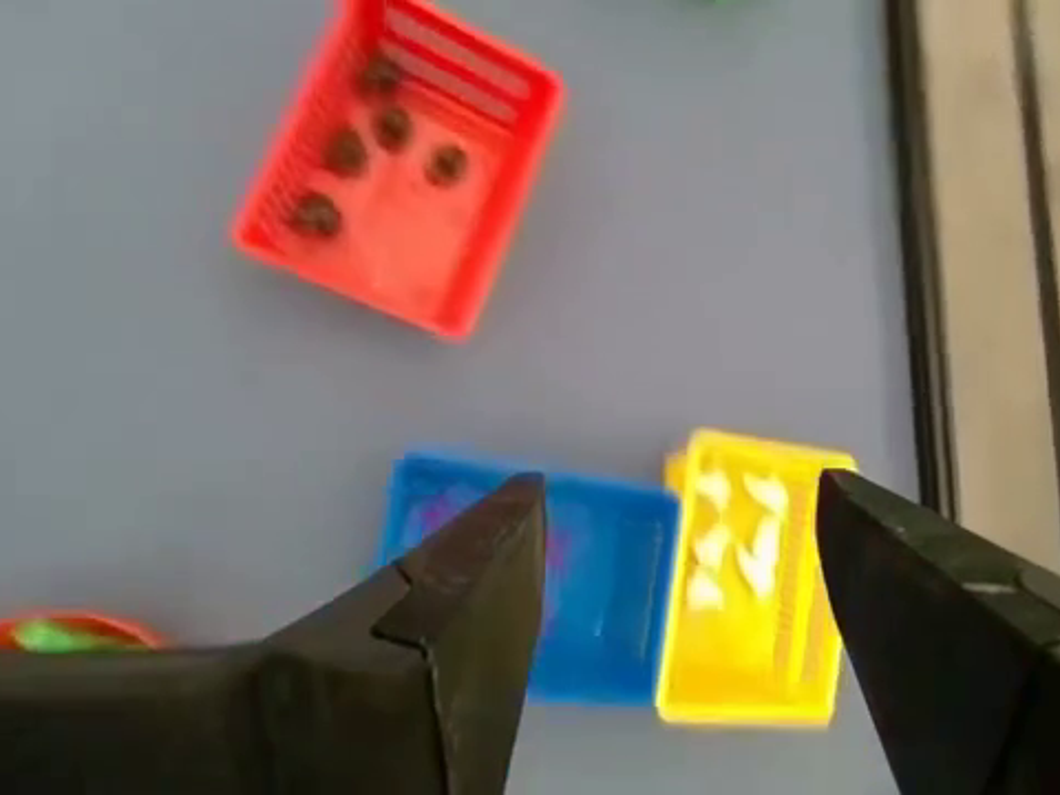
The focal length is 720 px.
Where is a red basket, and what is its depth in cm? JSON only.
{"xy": [407, 257], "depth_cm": 39.7}
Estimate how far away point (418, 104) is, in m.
0.404
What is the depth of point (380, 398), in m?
0.391
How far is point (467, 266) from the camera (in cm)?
39.7
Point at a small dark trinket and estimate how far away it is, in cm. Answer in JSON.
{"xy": [314, 219], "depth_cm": 37.8}
